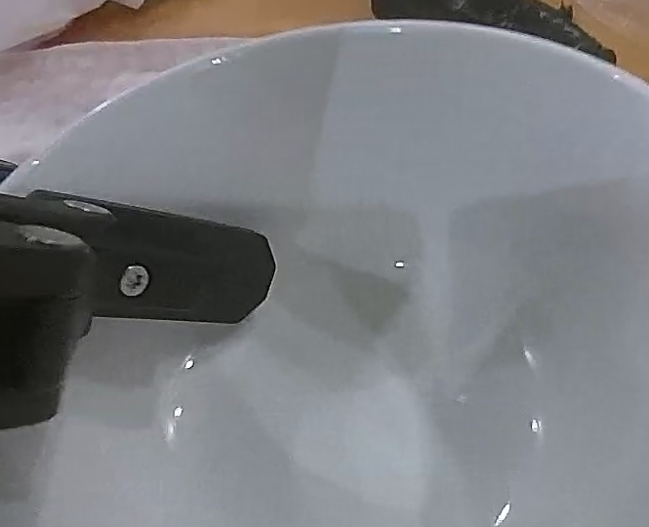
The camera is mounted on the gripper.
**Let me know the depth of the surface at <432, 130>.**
111 mm

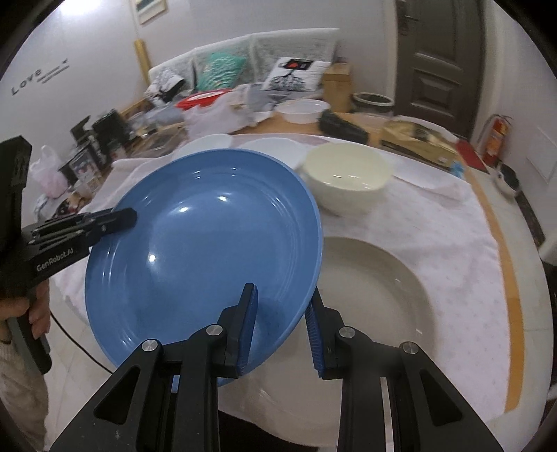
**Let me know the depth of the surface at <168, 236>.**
169 mm

